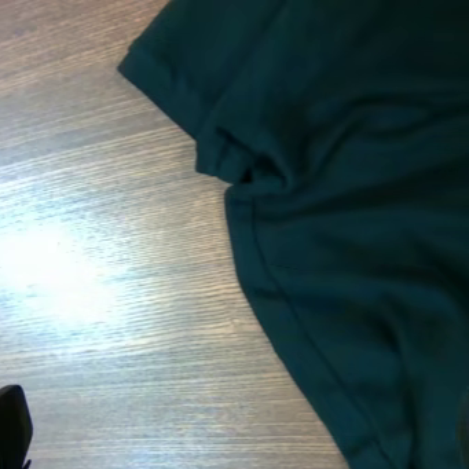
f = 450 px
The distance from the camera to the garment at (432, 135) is 26.4 cm.
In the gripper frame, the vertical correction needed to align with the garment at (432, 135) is 2.1 cm up.
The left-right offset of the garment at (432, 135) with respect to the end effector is 10.6 cm right.
